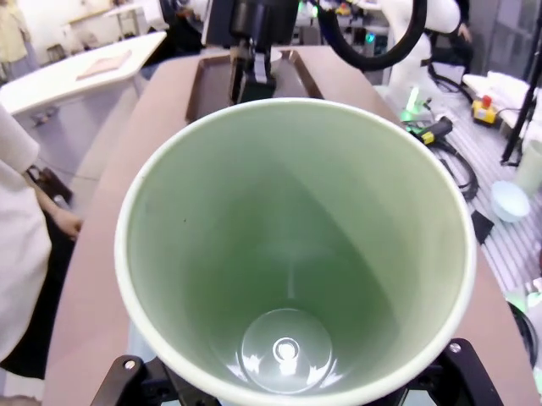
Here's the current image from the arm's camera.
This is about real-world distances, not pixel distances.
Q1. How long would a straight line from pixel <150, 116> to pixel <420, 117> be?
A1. About 30.4 inches.

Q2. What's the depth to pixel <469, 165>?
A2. The camera is 27.7 inches from pixel <469, 165>.

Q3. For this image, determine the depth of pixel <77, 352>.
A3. Estimated at 11.4 inches.

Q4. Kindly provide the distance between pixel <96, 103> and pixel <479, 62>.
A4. Close to 168.8 inches.

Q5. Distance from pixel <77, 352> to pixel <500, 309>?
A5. 20.9 inches

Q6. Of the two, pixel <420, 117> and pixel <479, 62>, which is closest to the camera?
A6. pixel <420, 117>

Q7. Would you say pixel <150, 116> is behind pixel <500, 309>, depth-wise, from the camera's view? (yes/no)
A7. yes

